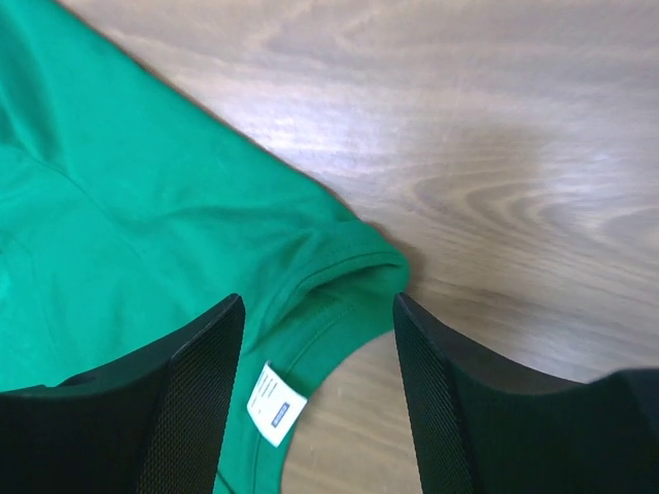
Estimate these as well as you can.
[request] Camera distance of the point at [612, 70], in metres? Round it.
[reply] 0.14
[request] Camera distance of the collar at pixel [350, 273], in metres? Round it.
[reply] 0.19
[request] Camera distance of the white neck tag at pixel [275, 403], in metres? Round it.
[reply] 0.21
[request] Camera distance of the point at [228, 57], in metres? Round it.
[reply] 0.20
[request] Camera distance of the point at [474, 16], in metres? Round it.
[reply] 0.16
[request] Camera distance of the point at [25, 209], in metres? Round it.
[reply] 0.27
